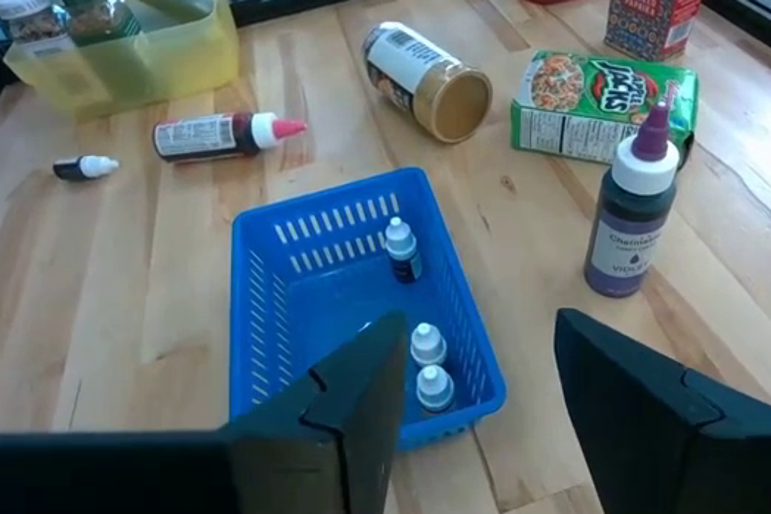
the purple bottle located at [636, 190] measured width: 32mm
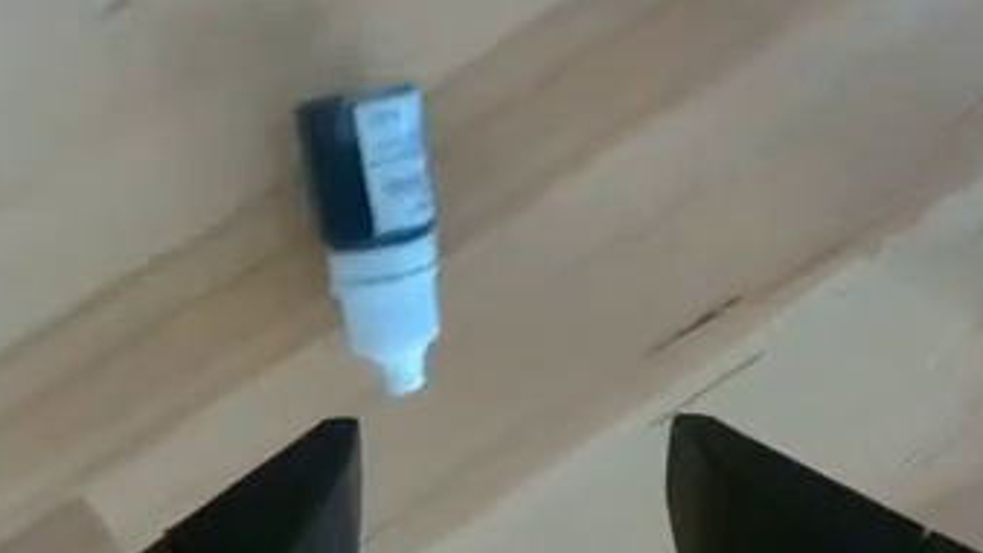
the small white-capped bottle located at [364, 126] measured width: 16mm
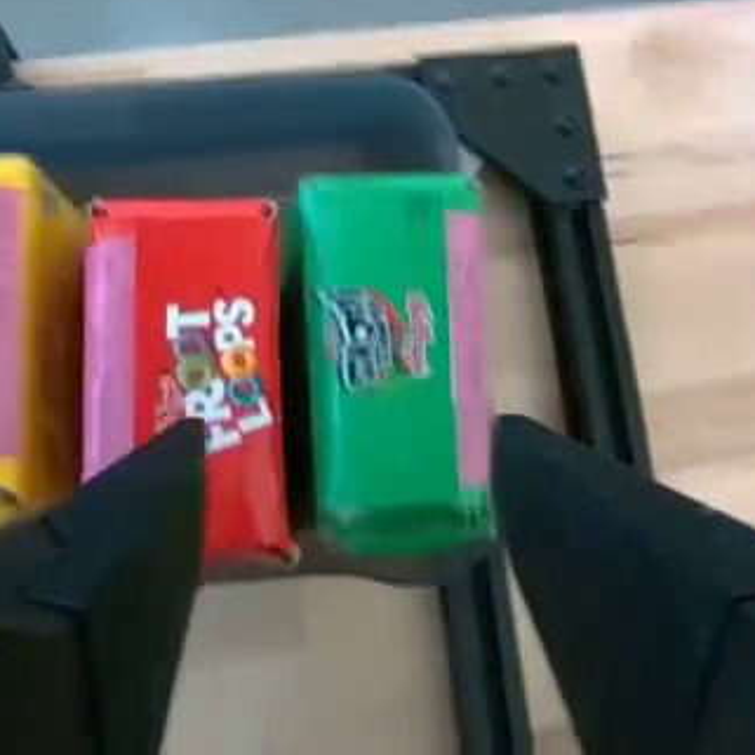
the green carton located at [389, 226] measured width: 35mm
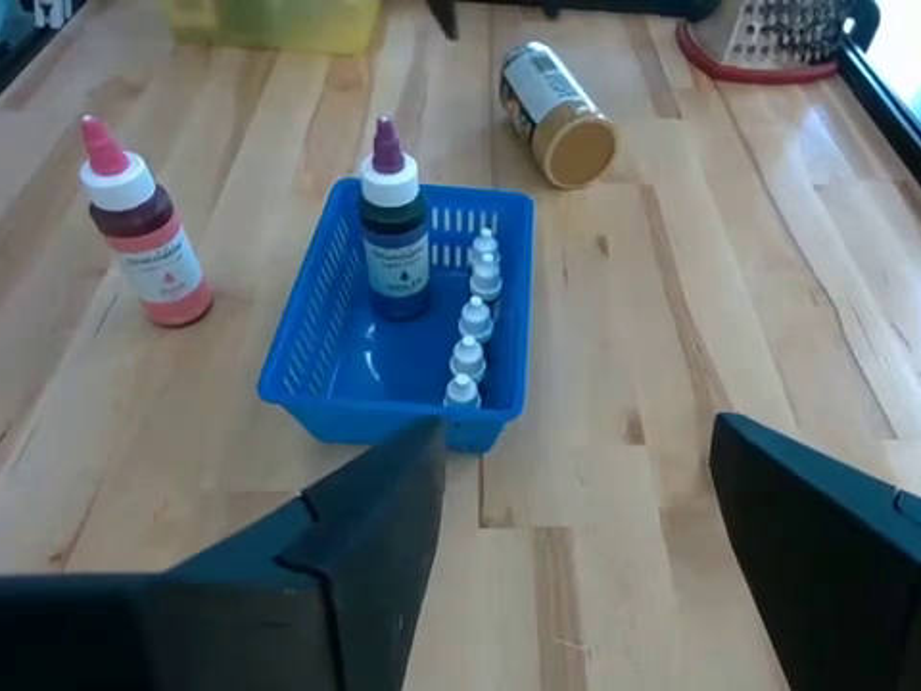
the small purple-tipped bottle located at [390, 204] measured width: 31mm
